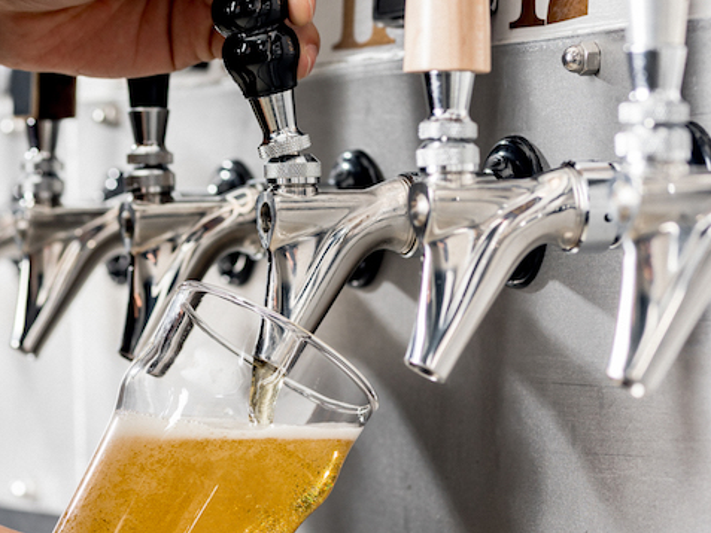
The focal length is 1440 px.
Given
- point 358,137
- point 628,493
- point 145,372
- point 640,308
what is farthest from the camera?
point 358,137

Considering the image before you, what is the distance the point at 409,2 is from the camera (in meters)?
0.65

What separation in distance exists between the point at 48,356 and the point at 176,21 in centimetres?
35

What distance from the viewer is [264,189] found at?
69 centimetres

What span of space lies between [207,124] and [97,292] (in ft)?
0.57

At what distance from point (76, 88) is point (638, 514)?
1.52 ft

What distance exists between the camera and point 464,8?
638 mm

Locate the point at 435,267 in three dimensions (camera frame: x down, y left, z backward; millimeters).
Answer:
(0, -32, -573)

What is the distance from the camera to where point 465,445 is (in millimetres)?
785

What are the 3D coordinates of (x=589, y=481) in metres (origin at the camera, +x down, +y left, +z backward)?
(0.11, -0.12, -0.72)

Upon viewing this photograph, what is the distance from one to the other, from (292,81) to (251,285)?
0.23m

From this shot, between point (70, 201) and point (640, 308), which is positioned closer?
point (640, 308)

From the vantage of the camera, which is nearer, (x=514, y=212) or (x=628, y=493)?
(x=514, y=212)

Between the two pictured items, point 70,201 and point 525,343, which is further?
point 70,201

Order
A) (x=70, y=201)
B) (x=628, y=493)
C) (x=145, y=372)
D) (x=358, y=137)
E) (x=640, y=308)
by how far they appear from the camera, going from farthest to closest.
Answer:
(x=70, y=201) → (x=358, y=137) → (x=628, y=493) → (x=145, y=372) → (x=640, y=308)

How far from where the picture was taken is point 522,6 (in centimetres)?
75

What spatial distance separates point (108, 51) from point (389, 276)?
0.21 m

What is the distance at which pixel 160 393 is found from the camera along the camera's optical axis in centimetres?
58

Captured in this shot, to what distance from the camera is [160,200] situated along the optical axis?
2.58 ft

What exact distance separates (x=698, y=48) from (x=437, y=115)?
0.13 meters

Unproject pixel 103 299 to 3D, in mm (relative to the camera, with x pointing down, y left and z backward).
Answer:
(24, 181, -1030)

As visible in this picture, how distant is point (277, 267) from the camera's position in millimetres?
644

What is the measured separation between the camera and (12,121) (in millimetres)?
1103
